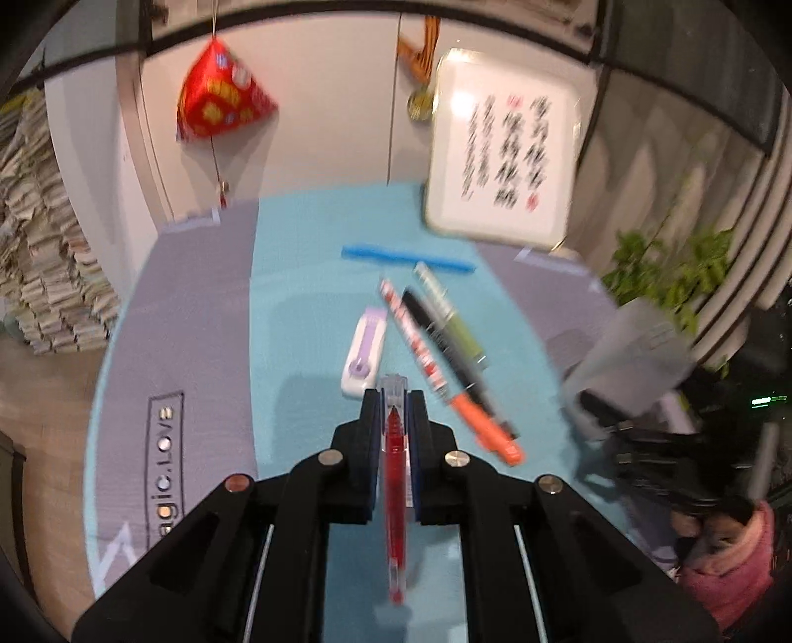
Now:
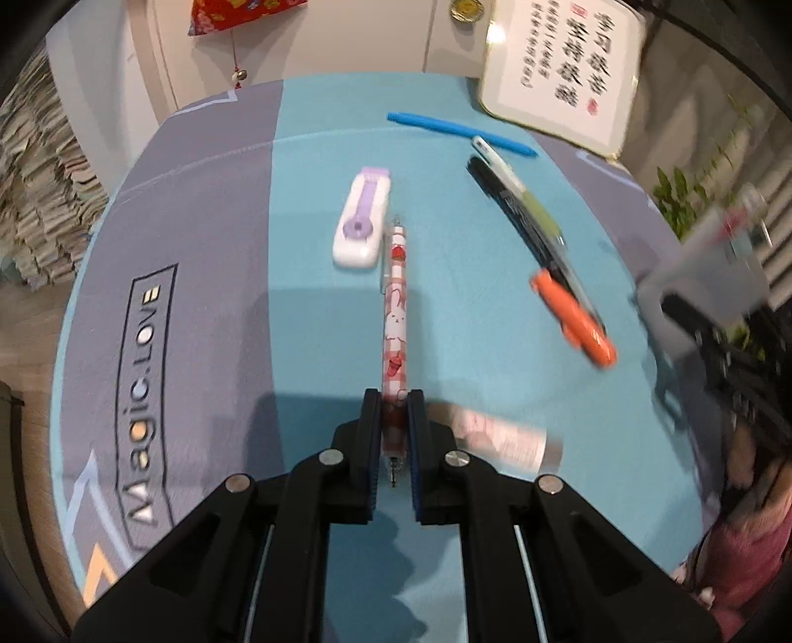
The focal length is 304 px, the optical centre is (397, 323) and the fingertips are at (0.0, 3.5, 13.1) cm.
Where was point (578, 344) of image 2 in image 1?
[492, 449]
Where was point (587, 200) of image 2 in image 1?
[521, 304]
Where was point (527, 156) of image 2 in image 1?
[467, 272]
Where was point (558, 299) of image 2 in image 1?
[473, 415]
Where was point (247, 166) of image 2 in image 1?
[233, 300]
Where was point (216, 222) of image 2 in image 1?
[210, 358]
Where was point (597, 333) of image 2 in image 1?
[506, 439]
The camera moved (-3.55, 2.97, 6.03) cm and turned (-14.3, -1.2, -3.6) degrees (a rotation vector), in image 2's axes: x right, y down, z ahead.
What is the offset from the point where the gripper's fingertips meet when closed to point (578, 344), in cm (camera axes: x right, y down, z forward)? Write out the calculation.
In image 1: (492, 449)
Lens distortion: too large to triangulate
Depth by eye: about 15.0 cm
Right of the camera: about 10.2 cm
Down from the camera: about 1.2 cm
Offset = (right, down, depth) - fingertips = (10.2, 1.2, 15.0) - (0.0, 3.5, 13.1) = (10.2, -2.3, 1.9) cm
Is that point where the fingertips would close? no
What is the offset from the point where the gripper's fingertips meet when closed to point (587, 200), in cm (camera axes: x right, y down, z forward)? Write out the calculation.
In image 1: (521, 304)
Lens distortion: too large to triangulate
Depth by eye: about 21.8 cm
Right of the camera: about 17.1 cm
Down from the camera: about -11.1 cm
Offset = (right, down, depth) - fingertips = (17.1, -11.1, 21.8) - (0.0, 3.5, 13.1) = (17.1, -14.6, 8.7) cm
Is that point where the fingertips would close? no
